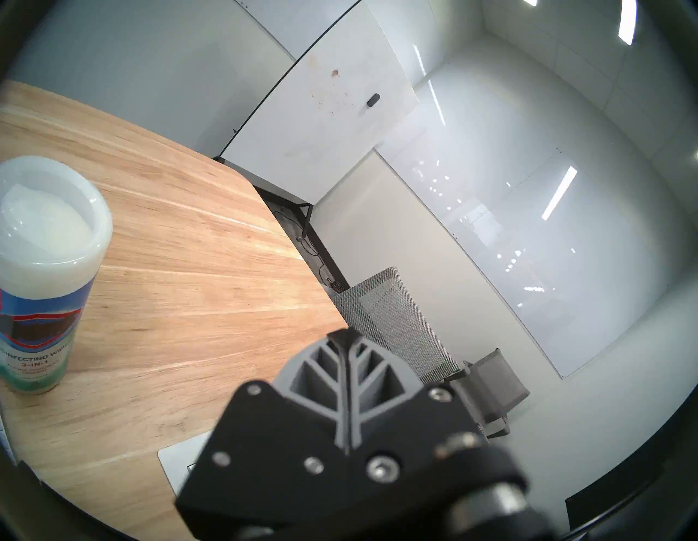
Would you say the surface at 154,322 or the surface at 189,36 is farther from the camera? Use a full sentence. Between the surface at 154,322 and the surface at 189,36, the more distant from the lens is the surface at 189,36.
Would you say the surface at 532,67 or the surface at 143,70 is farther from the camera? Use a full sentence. Between the surface at 532,67 and the surface at 143,70, the more distant from the lens is the surface at 532,67.
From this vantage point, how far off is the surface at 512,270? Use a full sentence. Relative to the camera, the surface at 512,270 sits at a depth of 2.1 m.
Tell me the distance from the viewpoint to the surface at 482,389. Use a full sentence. The z-distance from the camera to the surface at 482,389 is 2.0 m.
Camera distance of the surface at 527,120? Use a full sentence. Relative to the camera, the surface at 527,120 sits at a depth of 2.2 m.
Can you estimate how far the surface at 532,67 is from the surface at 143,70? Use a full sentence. The Euclidean distance from the surface at 143,70 to the surface at 532,67 measures 3.3 m.
